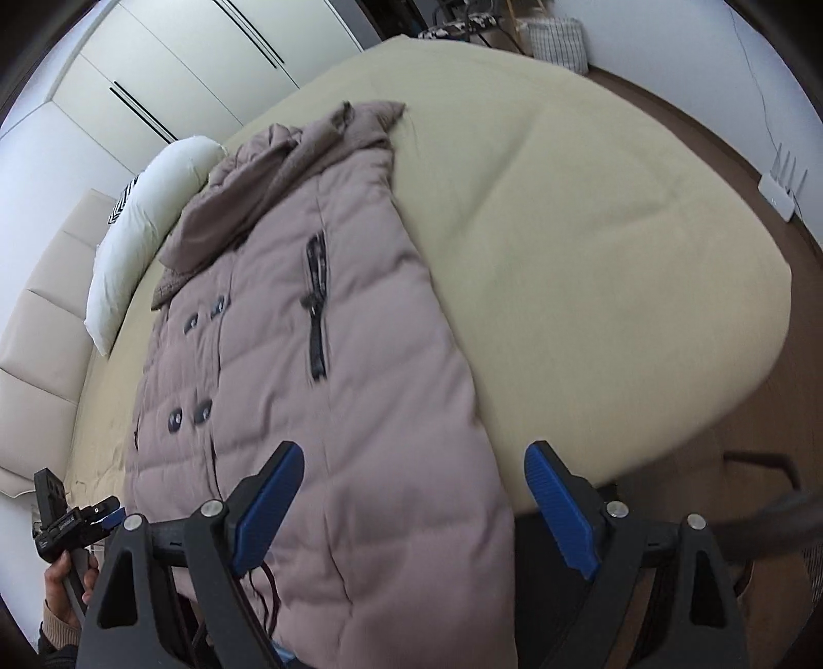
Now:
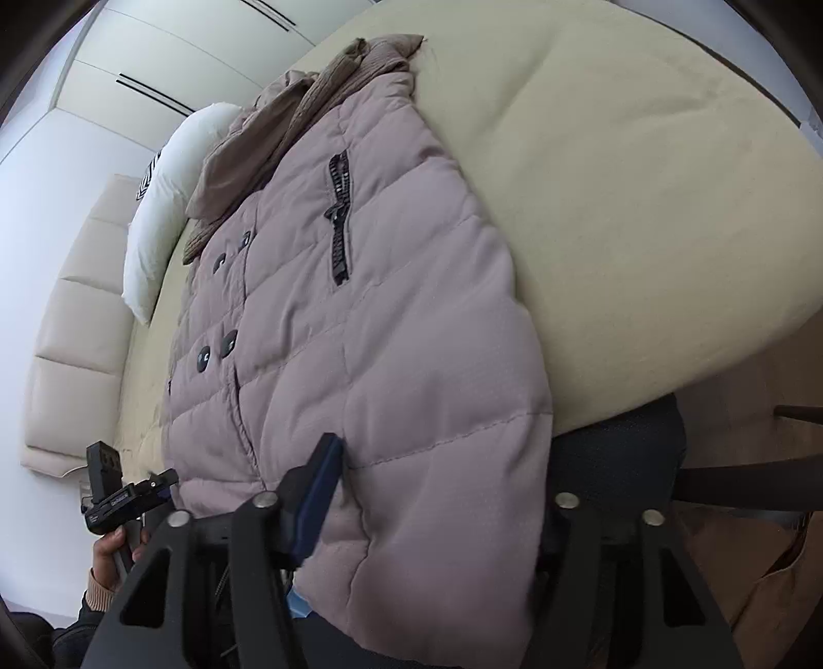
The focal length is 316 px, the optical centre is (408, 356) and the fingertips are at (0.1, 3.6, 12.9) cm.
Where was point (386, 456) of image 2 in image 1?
[367, 540]
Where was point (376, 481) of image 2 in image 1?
[358, 560]
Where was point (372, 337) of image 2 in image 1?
[352, 442]
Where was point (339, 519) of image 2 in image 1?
[323, 587]
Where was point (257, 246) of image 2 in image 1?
[234, 319]
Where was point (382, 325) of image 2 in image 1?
[361, 431]
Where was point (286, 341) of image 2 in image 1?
[265, 426]
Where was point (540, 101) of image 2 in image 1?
[511, 205]
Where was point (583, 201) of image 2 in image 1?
[539, 325]
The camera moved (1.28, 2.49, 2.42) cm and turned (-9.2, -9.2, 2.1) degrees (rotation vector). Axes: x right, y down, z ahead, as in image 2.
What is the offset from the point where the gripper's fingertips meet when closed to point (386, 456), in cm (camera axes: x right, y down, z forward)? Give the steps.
Match in image 1: (367, 540)
Lens distortion: too large to triangulate
Depth by eye ~ 11.2 cm
Right of the camera ~ -0.8 cm
Down from the camera ~ 3.7 cm
Offset = (right, down, depth) - fingertips = (-0.8, 3.7, 11.2) - (0.1, 3.6, 12.9) = (-0.9, 0.1, -1.7) cm
If I closed now, would that point be between the fingertips? yes
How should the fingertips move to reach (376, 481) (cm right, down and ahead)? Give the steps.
Match in image 1: (358, 560)
Lens distortion: too large to triangulate
Depth by eye ~ 11.2 cm
Right of the camera ~ -1.2 cm
Down from the camera ~ 4.7 cm
Offset = (right, down, depth) - fingertips = (-1.2, 4.7, 11.2) - (0.1, 3.6, 12.9) = (-1.3, 1.1, -1.7) cm
If I closed now, would that point be between the fingertips? yes
